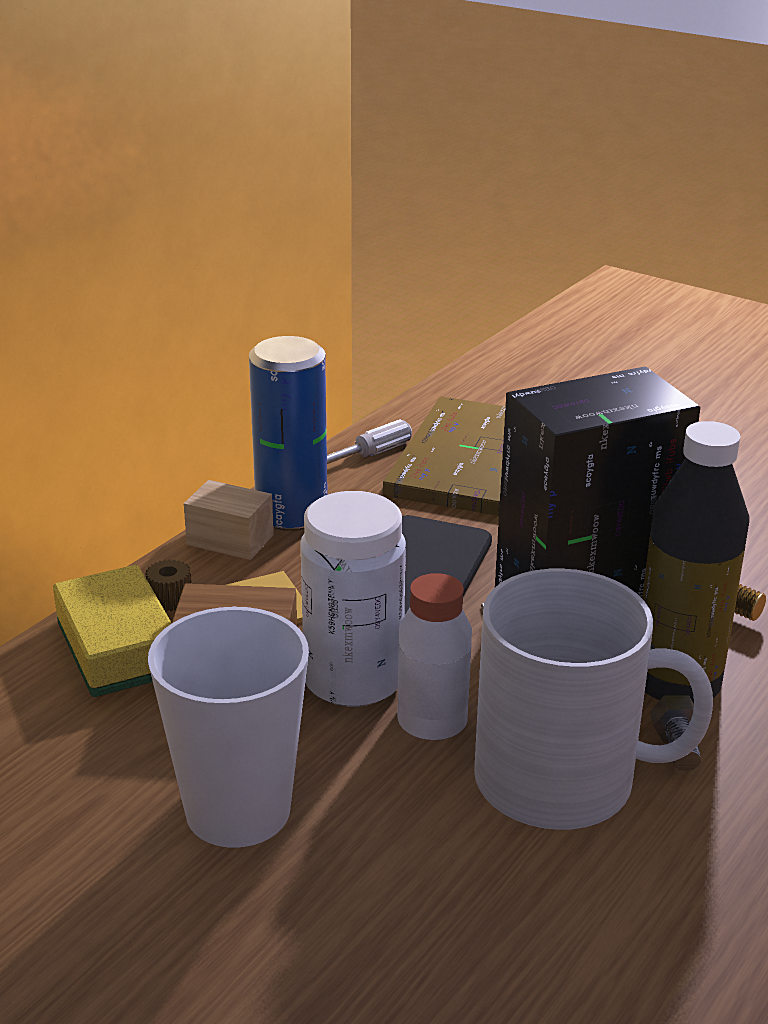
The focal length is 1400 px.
how far away is the sponge at (110, 627) from the camera in this shot

863 mm.

In this image, which is closer: the can at (289, 425) or the jar at (352, 596)?

The jar.

Tell me the distance from the camera to the block at (229, 519).

977 mm.

Camera-to-point at (302, 225) range?

1596 mm.

How far does the point at (491, 77) lie from the point of view of this shot?

4700 mm.

Which is further off, the point at (676, 406) or the point at (355, 407)?

The point at (355, 407).

Tell me the distance from the camera to the point at (292, 54).

1490 mm.

The point at (509, 576) or the point at (43, 72), which one's closer?

The point at (509, 576).

